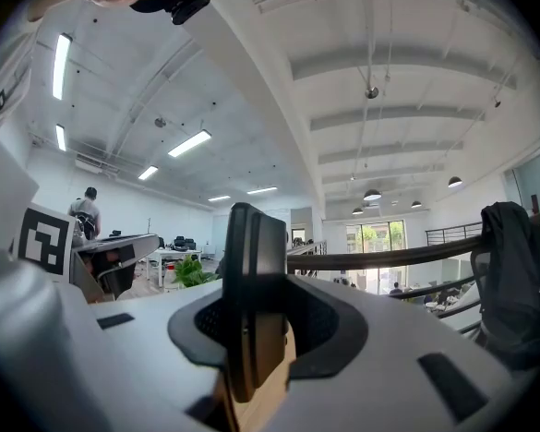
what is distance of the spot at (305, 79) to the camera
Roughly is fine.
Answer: The depth is 1.7 metres.
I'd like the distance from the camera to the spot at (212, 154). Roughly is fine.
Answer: Around 4.2 metres.
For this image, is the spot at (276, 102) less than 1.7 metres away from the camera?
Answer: yes
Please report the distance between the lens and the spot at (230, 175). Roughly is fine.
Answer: 5.8 metres from the camera.
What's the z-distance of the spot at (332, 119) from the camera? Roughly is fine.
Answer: Roughly 2.8 metres.
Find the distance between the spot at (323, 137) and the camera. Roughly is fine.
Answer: Roughly 3.4 metres.
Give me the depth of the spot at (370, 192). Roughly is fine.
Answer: 3.5 metres or so.
